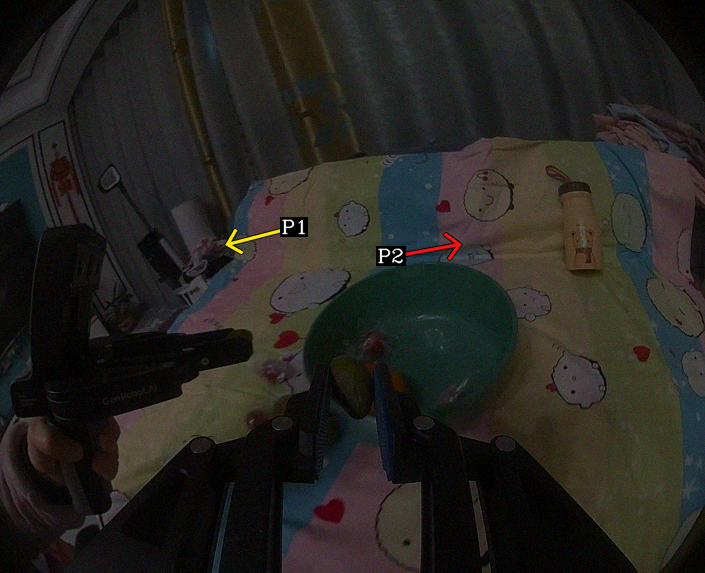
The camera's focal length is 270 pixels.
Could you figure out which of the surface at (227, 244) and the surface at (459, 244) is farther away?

surface at (227, 244)

